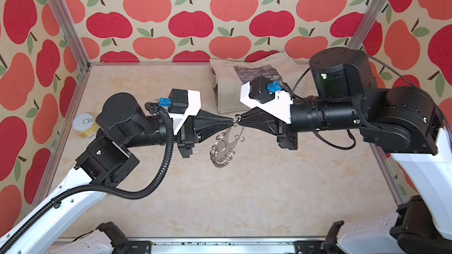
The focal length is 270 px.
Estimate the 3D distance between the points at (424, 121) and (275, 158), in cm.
64.2
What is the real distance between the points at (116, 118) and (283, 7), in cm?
88.4
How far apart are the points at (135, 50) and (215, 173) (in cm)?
66.0
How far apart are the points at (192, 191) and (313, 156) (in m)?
0.435
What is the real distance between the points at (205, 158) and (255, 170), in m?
0.175
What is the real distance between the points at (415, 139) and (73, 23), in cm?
116.1
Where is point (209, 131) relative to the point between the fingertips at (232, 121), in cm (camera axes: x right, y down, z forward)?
-4.3, 2.0, 1.0
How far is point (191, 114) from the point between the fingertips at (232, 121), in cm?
10.5
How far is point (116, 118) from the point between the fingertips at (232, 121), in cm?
20.9
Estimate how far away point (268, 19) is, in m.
1.121
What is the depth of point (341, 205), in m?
0.843
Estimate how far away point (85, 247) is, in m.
0.584
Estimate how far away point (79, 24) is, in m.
1.131
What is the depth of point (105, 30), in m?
1.155
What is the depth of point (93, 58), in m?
1.278
